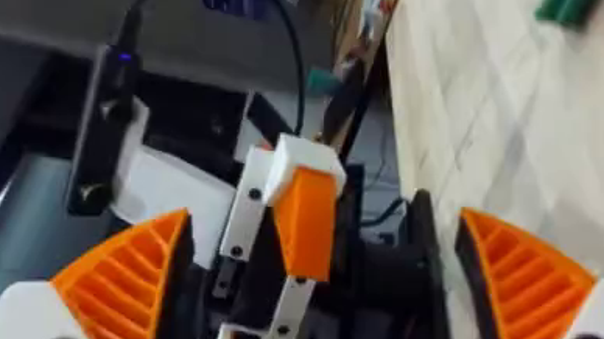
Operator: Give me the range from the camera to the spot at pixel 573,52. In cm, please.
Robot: About 37 cm
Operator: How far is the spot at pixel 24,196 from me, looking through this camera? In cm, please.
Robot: About 319 cm
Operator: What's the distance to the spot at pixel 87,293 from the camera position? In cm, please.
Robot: About 13 cm
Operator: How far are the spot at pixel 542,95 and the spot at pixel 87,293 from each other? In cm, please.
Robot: About 36 cm
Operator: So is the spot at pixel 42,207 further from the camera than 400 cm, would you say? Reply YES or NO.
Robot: NO
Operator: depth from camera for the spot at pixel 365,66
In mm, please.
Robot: About 1592 mm
